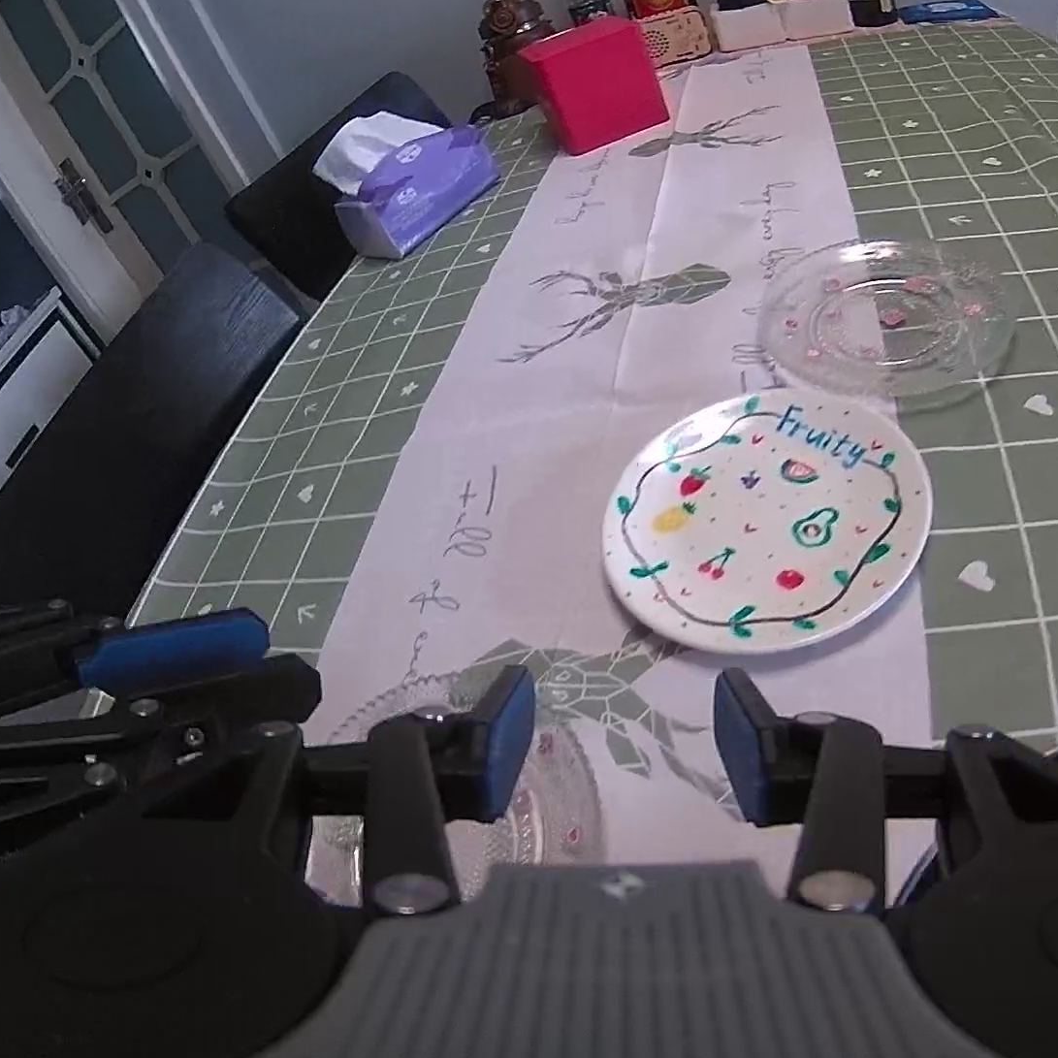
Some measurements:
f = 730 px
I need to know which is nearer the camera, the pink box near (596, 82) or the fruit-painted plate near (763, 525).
fruit-painted plate
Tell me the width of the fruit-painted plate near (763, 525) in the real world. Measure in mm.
149
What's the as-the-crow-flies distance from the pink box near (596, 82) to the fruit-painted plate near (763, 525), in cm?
57.9
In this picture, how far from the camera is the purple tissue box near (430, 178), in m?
0.671
